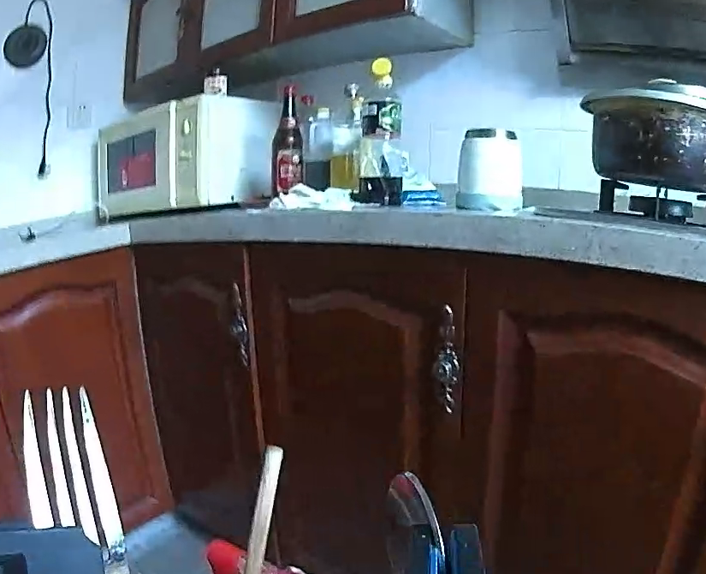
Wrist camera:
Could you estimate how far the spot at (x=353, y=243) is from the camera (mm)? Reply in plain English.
The distance from the camera to the spot at (x=353, y=243) comes out to 745 mm.
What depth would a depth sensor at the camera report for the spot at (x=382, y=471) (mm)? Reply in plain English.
In camera coordinates, the spot at (x=382, y=471) has a depth of 783 mm.
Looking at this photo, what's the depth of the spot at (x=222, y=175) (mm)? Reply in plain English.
Relative to the camera, the spot at (x=222, y=175) sits at a depth of 1278 mm.
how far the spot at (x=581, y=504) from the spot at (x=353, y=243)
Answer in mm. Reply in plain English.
The spot at (x=581, y=504) and the spot at (x=353, y=243) sit about 470 mm from each other.
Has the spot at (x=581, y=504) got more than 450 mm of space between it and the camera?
Yes.
